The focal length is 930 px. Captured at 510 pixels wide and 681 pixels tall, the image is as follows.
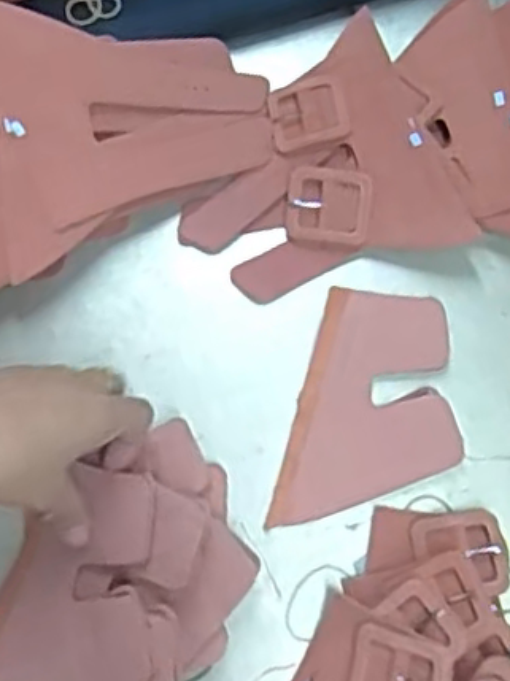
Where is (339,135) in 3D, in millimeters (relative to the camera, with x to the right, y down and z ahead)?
(54, -131, 585)

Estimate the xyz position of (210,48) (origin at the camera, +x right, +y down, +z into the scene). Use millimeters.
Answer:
(-30, -191, 595)

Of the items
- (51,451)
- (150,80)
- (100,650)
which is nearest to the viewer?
(51,451)

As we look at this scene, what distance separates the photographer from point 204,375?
0.583 m

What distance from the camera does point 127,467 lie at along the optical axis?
53.0 centimetres

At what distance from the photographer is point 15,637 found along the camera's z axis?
541 mm

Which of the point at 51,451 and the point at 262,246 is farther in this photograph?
the point at 262,246

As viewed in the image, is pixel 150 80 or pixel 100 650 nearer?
pixel 100 650

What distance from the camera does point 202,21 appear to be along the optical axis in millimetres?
604

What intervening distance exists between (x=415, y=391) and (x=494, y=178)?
14.0 cm

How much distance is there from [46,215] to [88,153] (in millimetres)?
47

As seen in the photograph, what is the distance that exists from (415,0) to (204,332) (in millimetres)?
277

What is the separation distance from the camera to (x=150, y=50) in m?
0.585

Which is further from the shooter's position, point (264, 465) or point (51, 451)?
point (264, 465)

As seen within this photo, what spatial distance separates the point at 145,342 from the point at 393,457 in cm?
16.6

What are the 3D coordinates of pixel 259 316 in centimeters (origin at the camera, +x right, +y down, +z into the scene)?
(0.3, -1.6, 58.8)

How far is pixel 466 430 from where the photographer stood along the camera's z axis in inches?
22.55

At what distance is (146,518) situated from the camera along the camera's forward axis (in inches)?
20.65

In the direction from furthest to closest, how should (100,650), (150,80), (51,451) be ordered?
(150,80) → (100,650) → (51,451)

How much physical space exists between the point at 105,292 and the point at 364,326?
0.162m

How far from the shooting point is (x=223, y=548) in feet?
1.732

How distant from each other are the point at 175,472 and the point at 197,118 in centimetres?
21.9

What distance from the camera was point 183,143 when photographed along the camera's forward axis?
23.02 inches
